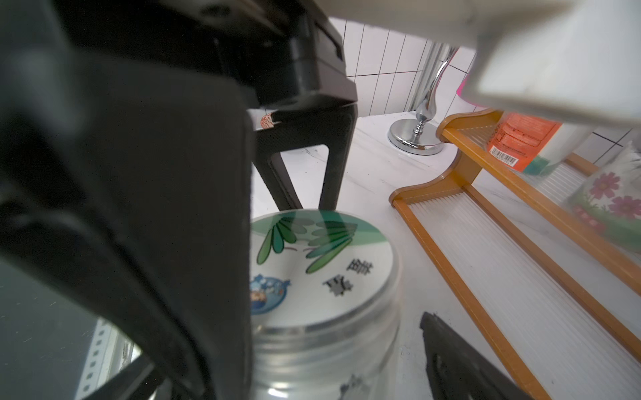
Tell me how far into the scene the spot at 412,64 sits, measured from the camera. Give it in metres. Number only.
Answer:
0.726
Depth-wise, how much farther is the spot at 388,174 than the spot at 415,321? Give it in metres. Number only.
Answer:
0.212
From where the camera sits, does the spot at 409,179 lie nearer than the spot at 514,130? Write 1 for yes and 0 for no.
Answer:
0
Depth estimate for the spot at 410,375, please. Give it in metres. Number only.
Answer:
0.265
